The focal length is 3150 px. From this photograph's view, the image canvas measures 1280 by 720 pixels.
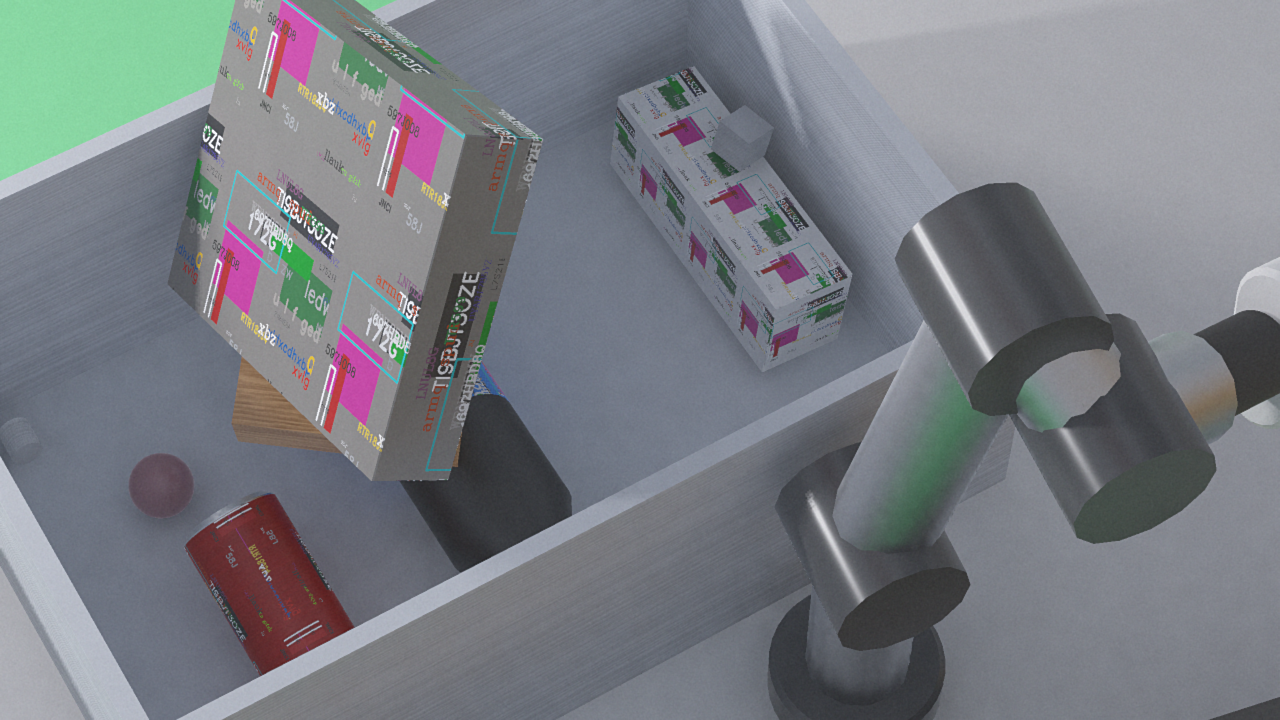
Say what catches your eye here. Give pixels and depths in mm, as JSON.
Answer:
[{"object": "ball", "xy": [161, 485], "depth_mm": 2041}, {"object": "box", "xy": [729, 222], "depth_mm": 2105}]

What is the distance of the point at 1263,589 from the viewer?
2.05 metres

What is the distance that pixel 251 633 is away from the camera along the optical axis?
77.07 inches

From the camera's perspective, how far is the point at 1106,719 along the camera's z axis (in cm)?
199.8

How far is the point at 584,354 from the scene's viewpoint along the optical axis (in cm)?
214.1

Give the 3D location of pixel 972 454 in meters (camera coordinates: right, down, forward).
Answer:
(0.183, 0.052, 1.739)

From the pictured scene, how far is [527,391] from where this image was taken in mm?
2126

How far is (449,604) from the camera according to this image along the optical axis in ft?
5.90

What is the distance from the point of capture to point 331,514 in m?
2.08

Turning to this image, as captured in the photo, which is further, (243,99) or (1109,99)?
(1109,99)

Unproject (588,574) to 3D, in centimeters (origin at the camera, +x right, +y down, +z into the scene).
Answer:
(-3.0, 12.7, 186.4)

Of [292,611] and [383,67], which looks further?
[292,611]

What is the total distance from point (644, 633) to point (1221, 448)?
0.42 meters

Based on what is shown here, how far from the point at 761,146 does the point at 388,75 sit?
1.279ft

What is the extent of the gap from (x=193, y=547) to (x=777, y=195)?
0.46 meters

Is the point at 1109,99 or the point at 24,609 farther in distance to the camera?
the point at 1109,99

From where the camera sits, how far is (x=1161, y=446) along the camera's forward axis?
64.80 inches

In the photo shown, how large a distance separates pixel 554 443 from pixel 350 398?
0.950ft
